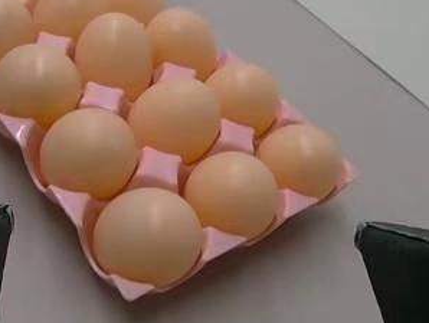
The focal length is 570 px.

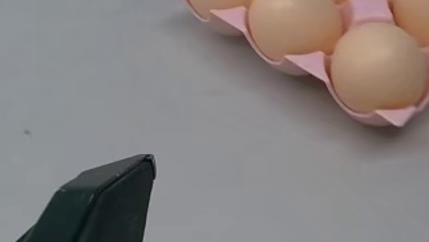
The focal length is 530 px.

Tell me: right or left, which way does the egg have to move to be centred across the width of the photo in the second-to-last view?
right
